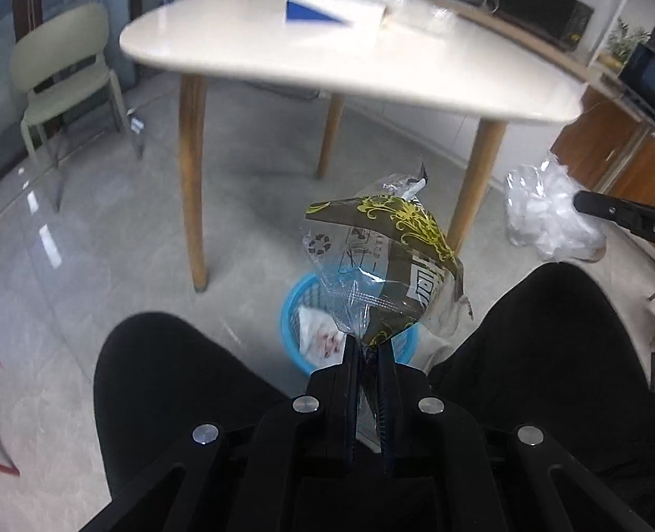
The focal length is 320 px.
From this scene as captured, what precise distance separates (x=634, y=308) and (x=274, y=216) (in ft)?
5.726

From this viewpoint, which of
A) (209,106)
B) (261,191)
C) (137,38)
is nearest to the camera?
(137,38)

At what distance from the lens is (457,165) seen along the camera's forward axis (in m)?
1.404

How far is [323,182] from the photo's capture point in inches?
48.18

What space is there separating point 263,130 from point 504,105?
1368mm

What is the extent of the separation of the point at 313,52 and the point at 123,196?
1.193 metres

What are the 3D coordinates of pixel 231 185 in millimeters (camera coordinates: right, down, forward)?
(-372, -305, 1170)

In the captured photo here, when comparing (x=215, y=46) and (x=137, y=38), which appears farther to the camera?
(x=137, y=38)

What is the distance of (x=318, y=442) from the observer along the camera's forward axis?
7.0 cm

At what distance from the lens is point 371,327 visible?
0.122 metres

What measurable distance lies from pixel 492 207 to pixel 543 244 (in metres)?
1.254

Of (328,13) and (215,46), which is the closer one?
(215,46)

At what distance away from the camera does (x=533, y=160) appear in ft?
3.675

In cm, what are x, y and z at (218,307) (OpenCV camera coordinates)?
(-31.4, 11.7, 88.3)

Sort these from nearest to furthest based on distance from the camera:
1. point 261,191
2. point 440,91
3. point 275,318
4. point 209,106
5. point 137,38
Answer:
point 440,91 < point 137,38 < point 275,318 < point 261,191 < point 209,106

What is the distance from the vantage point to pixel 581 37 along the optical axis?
0.717 meters

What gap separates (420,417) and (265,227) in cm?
103.6

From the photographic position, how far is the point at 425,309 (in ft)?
0.412

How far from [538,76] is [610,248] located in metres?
1.535

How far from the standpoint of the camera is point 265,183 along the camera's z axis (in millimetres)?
1189

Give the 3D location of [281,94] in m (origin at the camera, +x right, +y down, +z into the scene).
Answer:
(-0.286, -0.972, 1.633)

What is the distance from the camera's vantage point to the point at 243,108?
4.965 feet

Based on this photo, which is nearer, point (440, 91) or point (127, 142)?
point (440, 91)
